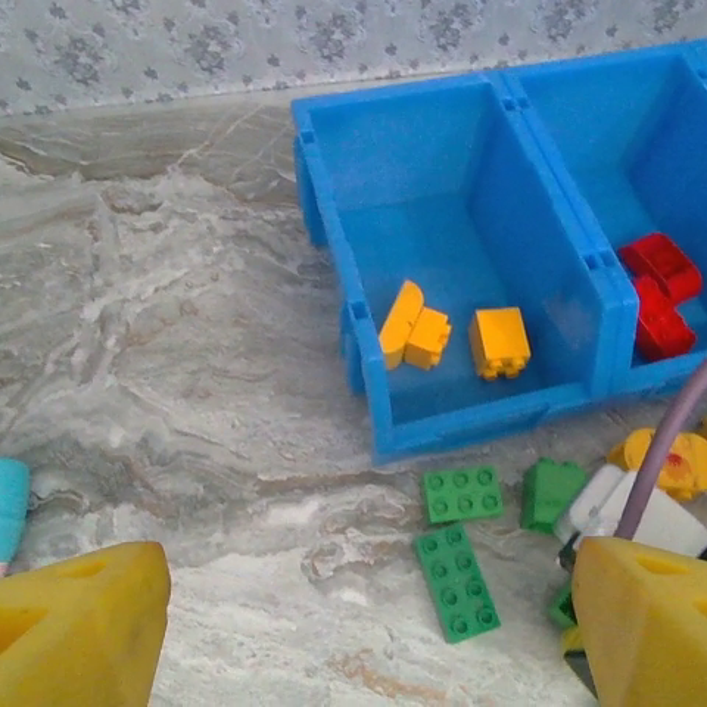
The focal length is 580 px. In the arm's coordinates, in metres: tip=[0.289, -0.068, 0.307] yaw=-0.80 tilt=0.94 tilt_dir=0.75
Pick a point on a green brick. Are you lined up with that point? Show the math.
Green brick: pixel (551, 482)
Where the gripper would land if lowered vertically: (353, 642)
Error right in the image: about 0.124 m
Error up in the image: about 0.090 m
Image right, in the arm's axes = (cos(yaw), sin(yaw)) = (cos(-0.80), sin(-0.80)) = (0.697, -0.717)
Image up, in the arm's axes = (-sin(yaw), cos(yaw)) = (0.717, 0.697)
Move = error right * image right + error up * image up = 0.124 * (0.697, -0.717) + 0.090 * (0.717, 0.697) = (0.151, -0.026) m
Goal = tip + move = (0.289, -0.068) + (0.151, -0.026) = (0.440, -0.094) m
Distance to move = sqrt(0.151^2 + (-0.026)^2) = 0.153 m
Lined up (within 0.02 m)? 0.153 >= 0.02, so no
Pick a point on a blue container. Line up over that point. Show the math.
Blue container: pixel (492, 187)
Where the gripper would land if lowered vertically: (353, 642)
Error right in the image: about 0.102 m
Error up in the image: about 0.310 m
Image right, in the arm's axes = (cos(yaw), sin(yaw)) = (cos(-0.80), sin(-0.80)) = (0.697, -0.717)
Image up, in the arm's axes = (-sin(yaw), cos(yaw)) = (0.717, 0.697)
Move = error right * image right + error up * image up = 0.102 * (0.697, -0.717) + 0.310 * (0.717, 0.697) = (0.293, 0.143) m
Goal = tip + move = (0.289, -0.068) + (0.293, 0.143) = (0.582, 0.075) m
Distance to move = sqrt(0.293^2 + 0.143^2) = 0.326 m
Already lined up (within 0.02 m)? 0.326 >= 0.02, so no
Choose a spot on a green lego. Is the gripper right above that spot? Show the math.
Green lego: pixel (463, 603)
Where the gripper would land if lowered vertically: (353, 642)
Error right in the image: about 0.065 m
Error up in the image: about 0.021 m
Image right, in the arm's axes = (cos(yaw), sin(yaw)) = (cos(-0.80), sin(-0.80)) = (0.697, -0.717)
Image up, in the arm's axes = (-sin(yaw), cos(yaw)) = (0.717, 0.697)
Move = error right * image right + error up * image up = 0.065 * (0.697, -0.717) + 0.021 * (0.717, 0.697) = (0.060, -0.032) m
Goal = tip + move = (0.289, -0.068) + (0.060, -0.032) = (0.349, -0.100) m
Distance to move = sqrt(0.060^2 + (-0.032)^2) = 0.068 m
Lined up (within 0.02 m)? 0.068 >= 0.02, so no
